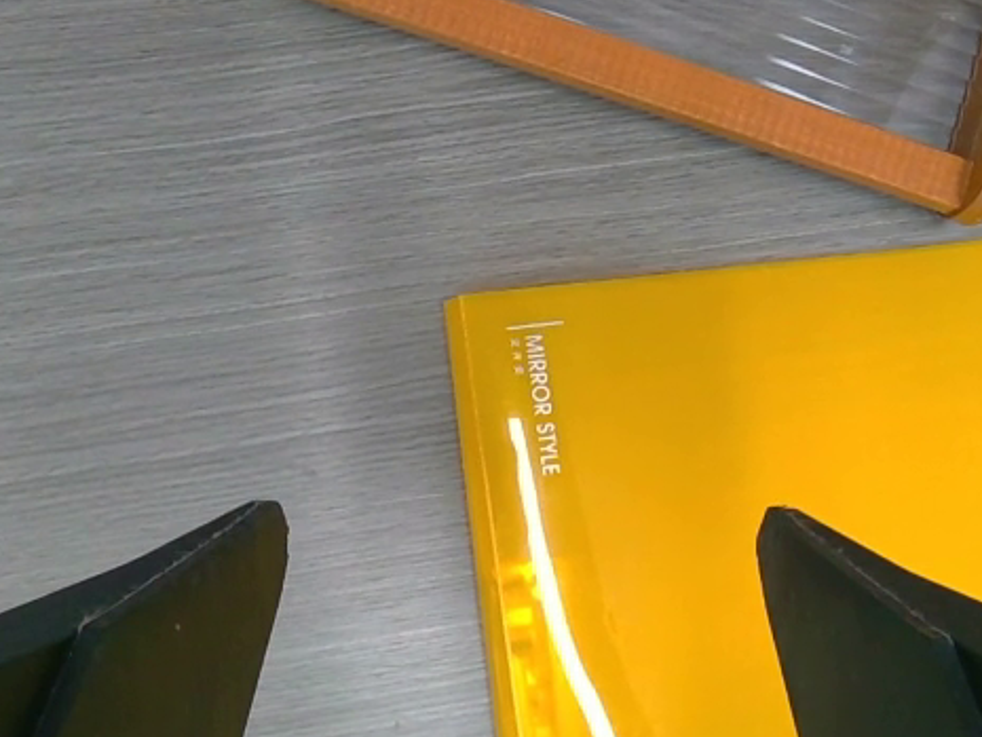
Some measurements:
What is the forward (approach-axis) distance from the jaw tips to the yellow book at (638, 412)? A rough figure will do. 12 cm
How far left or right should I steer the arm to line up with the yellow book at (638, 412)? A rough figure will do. 4 cm right
